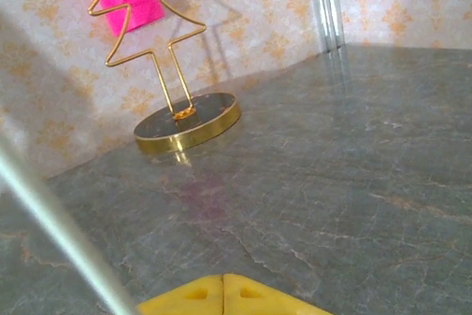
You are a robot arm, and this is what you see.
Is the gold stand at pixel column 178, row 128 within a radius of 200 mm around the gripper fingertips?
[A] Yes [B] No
[B] No
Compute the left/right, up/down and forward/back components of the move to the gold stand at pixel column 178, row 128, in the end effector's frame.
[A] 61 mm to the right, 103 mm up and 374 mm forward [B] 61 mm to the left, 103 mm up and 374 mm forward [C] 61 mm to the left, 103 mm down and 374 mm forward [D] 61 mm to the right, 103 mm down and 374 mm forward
[C] 61 mm to the left, 103 mm down and 374 mm forward
